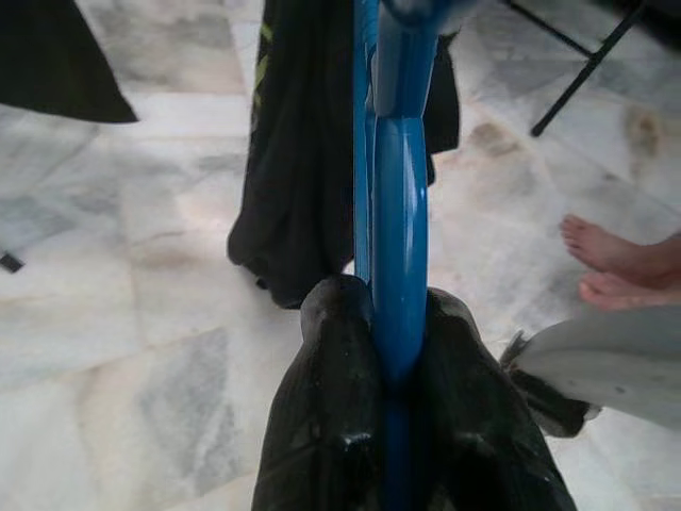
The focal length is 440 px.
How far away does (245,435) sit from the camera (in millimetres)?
717

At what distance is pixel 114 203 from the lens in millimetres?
835

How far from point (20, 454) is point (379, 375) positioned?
83.2 cm

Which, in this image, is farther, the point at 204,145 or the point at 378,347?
the point at 204,145

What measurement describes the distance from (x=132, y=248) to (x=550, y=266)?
0.863 meters

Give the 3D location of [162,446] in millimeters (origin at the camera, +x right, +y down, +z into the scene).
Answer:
(-294, 308, 693)

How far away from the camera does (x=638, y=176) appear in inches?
42.86

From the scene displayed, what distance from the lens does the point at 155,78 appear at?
0.947m

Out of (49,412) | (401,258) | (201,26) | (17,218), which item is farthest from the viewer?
(201,26)

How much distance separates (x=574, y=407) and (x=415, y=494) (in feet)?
1.272

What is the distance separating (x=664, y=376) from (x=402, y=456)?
0.296 m

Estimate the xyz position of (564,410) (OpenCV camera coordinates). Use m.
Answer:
(0.198, 0.140, 0.390)

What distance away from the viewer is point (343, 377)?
63 millimetres

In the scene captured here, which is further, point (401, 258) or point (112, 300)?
point (112, 300)

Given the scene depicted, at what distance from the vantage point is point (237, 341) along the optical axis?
767 millimetres

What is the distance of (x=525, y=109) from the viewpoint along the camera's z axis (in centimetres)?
111.9

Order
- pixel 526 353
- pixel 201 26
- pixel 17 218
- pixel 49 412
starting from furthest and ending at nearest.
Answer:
pixel 201 26
pixel 17 218
pixel 49 412
pixel 526 353

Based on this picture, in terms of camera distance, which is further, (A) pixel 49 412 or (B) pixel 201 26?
(B) pixel 201 26

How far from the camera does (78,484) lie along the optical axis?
65.9 centimetres

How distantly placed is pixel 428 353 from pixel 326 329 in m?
0.017

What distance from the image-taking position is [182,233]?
2.710ft

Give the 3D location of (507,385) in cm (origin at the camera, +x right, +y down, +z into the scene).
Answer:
(2.4, 1.9, 6.3)

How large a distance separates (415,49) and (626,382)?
341 mm
